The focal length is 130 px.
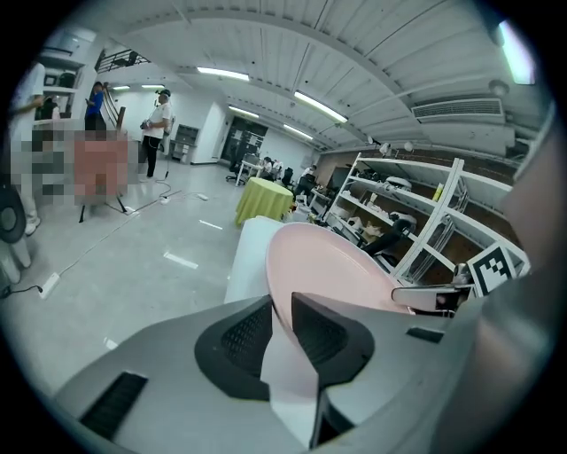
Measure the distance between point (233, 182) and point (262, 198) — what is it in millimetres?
3123

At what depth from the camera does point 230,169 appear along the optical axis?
3.959 metres

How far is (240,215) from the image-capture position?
168.1cm

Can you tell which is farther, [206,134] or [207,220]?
[206,134]

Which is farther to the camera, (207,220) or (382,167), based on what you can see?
(382,167)

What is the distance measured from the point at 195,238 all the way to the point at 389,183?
8.669ft

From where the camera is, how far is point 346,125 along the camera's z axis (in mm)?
2919

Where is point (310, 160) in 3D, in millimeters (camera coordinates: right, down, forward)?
(1242, -2965, 5663)

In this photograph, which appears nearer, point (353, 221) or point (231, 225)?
point (231, 225)

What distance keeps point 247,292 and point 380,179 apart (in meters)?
2.447

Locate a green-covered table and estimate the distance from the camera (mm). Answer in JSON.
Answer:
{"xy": [262, 199], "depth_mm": 1491}

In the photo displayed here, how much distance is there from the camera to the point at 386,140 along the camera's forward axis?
256.9 centimetres

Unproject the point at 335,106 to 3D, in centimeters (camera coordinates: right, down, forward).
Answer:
(123.1, -282.2, 241.9)

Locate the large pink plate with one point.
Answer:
[328, 265]

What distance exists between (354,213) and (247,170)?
381.0cm

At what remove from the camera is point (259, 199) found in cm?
148.4

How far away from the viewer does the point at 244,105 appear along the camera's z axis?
387.0 centimetres

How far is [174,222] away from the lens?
1.378 meters

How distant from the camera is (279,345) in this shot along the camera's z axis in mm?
146
